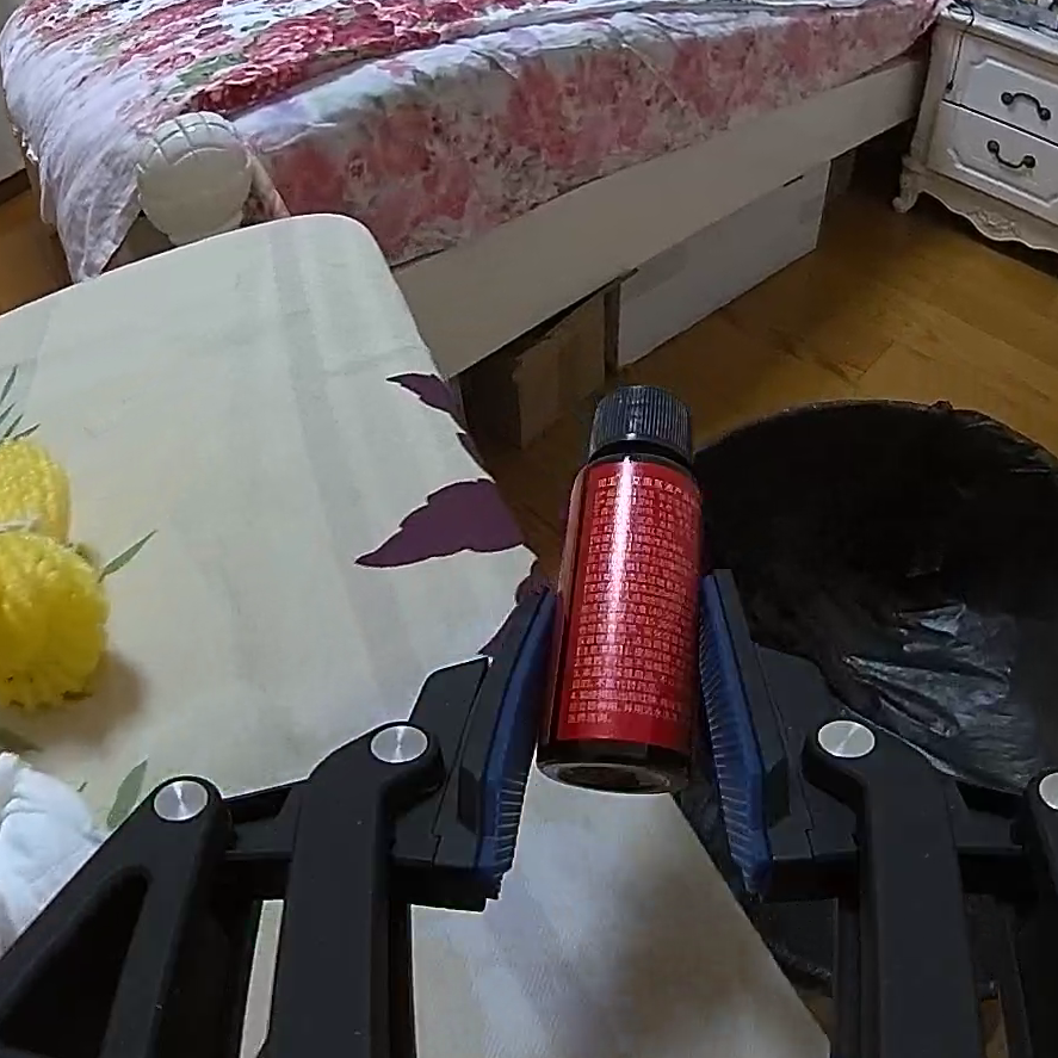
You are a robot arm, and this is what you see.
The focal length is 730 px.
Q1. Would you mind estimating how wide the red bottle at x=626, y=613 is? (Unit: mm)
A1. ~21 mm.

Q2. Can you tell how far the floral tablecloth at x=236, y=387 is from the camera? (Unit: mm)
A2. ~241 mm.

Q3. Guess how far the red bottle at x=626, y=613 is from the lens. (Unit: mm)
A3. ~104 mm.

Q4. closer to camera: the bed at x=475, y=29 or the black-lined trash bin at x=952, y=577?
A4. The black-lined trash bin.

